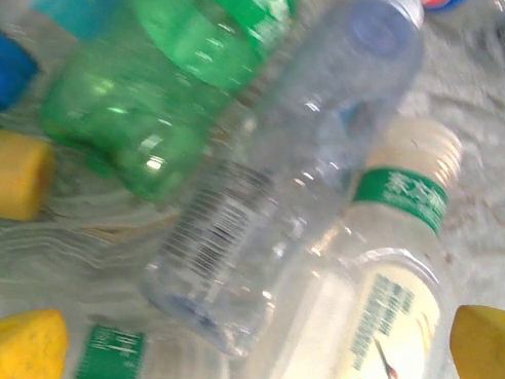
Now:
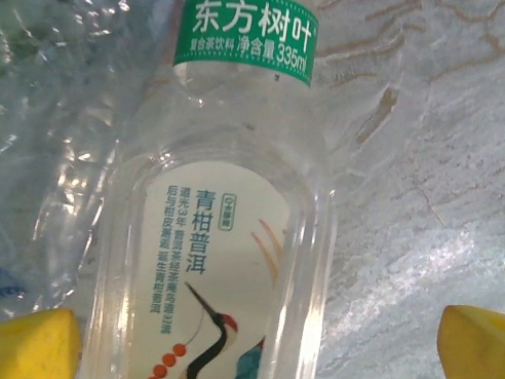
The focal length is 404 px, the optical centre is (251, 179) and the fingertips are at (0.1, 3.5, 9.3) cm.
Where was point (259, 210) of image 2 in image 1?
[423, 307]
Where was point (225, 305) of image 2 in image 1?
[394, 362]
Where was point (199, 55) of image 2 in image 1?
[390, 203]
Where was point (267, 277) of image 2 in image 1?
[421, 351]
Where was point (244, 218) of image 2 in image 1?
[415, 309]
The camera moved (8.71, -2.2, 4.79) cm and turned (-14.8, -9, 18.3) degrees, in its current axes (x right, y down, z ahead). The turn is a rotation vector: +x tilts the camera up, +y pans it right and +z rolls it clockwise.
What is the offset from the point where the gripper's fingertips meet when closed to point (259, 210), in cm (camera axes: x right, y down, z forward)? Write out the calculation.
In image 1: (423, 307)
Lens distortion: small
With the camera's turn undone = (423, 307) rotated by (14.8, 9, -18.3) degrees = (514, 133)
Parallax in x = 514 - 259 = 255 px
Pixels from centre = 514 - 251 = 263 px
Depth = (focal length * move right - pixels from centre * move ahead) / parallax = (404 * 8.71 - 263 * 4.79) / 255 = (3518.84 - 1259.77) / 255 = 2259.07 / 255 = 8.9 cm
Right of the camera = (x - centre x) * depth / focal length = (259 - 251) * 8.9 / 404 = 0.2 cm
Down from the camera = (y - centre y) * depth / focal length = (210 - 179) * 8.9 / 404 = 0.7 cm
From the fingertips = (right, down, depth) - fingertips = (0.2, 0.7, 8.9) - (0.1, 3.5, 9.3) = (0.1, -2.8, -0.4) cm
Between the fingers? no
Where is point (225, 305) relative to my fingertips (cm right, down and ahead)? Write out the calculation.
In image 1: (394, 362)
Lens distortion: small
With the camera's turn undone = (394, 362) rotated by (14.8, 9, -18.3) degrees = (493, 195)
Parallax in x = 493 - 225 = 268 px
Pixels from centre = 493 - 251 = 242 px
Depth = (focal length * move right - pixels from centre * move ahead) / parallax = (404 * 8.71 - 242 * 4.79) / 268 = (3518.84 - 1159.18) / 268 = 2359.66 / 268 = 8.8 cm
Right of the camera = (x - centre x) * depth / focal length = (225 - 251) * 8.8 / 404 = -0.6 cm
Down from the camera = (y - centre y) * depth / focal length = (305 - 179) * 8.8 / 404 = 2.7 cm
From the fingertips = (right, down, depth) - fingertips = (-0.6, 2.7, 8.8) - (0.1, 3.5, 9.3) = (-0.7, -0.8, -0.5) cm
Between the fingers? yes
